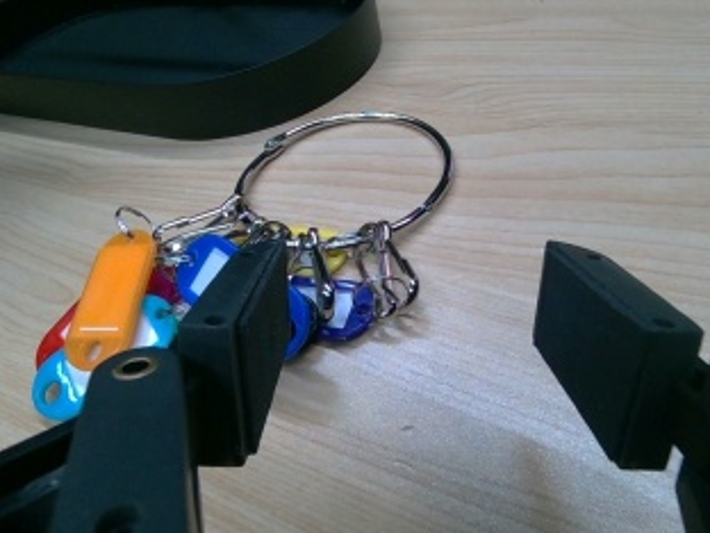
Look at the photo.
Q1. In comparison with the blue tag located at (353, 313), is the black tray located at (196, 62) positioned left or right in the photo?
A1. left

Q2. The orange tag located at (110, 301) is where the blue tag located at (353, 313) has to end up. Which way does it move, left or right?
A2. left

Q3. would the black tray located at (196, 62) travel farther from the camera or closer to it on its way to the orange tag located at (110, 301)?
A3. closer

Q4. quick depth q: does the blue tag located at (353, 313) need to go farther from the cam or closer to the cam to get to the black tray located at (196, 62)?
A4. farther

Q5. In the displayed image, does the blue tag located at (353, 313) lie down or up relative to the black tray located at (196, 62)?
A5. down

